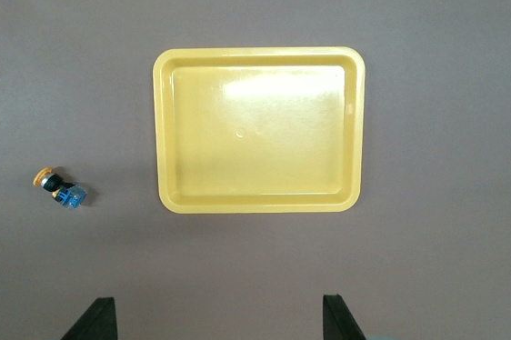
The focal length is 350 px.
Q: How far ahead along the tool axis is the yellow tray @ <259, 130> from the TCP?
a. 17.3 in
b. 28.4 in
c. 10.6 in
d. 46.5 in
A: a
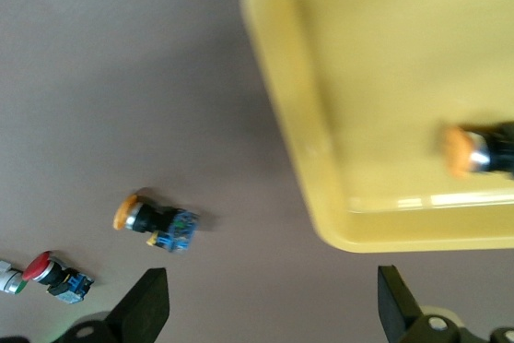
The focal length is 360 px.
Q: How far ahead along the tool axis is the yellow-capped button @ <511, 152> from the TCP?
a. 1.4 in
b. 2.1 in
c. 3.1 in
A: c
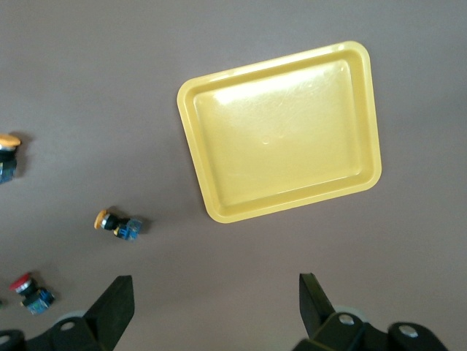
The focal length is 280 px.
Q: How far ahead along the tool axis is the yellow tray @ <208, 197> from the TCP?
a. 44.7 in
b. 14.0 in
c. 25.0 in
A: b
